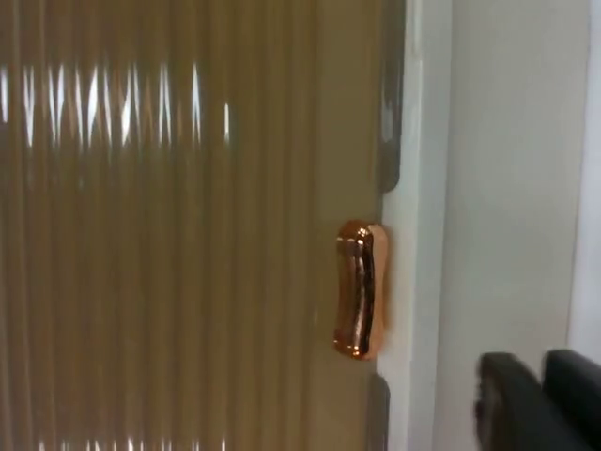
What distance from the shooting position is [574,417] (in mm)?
114

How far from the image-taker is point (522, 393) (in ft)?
0.406
